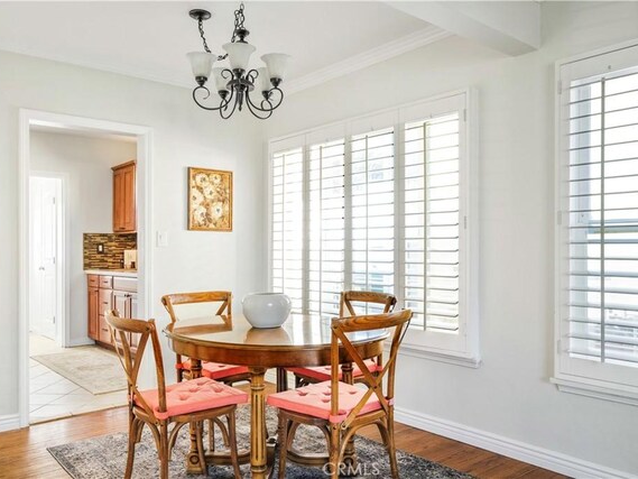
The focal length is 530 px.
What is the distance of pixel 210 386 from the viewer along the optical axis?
8.58 ft

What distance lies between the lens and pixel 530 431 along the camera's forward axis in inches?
114

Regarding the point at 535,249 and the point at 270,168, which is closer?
the point at 535,249

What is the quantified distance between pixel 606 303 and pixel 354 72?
2.41 meters

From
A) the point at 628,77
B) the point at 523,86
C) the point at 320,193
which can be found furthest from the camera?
the point at 320,193

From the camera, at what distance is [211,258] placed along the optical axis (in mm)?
4572

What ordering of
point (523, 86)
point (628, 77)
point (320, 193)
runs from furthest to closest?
point (320, 193) > point (523, 86) > point (628, 77)

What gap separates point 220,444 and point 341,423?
1.28m

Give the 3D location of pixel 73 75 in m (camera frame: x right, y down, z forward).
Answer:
(-1.81, -1.21, 3.90)

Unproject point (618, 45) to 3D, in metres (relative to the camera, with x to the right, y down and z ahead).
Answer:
(1.44, -0.93, 2.52)

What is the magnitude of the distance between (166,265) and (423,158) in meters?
2.24

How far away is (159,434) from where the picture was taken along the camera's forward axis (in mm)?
2282

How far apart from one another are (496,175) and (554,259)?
0.61 metres

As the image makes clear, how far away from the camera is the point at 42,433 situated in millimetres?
3420

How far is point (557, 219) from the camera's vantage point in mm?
2725

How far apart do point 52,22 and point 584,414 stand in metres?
3.79

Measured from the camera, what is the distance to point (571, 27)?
274cm

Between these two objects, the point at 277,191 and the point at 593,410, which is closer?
the point at 593,410

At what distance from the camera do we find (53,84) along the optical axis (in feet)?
12.5

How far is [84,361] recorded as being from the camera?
5543 millimetres

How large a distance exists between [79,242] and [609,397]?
19.8 feet

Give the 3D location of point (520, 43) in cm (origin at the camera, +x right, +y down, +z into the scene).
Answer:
(107, -104, 278)
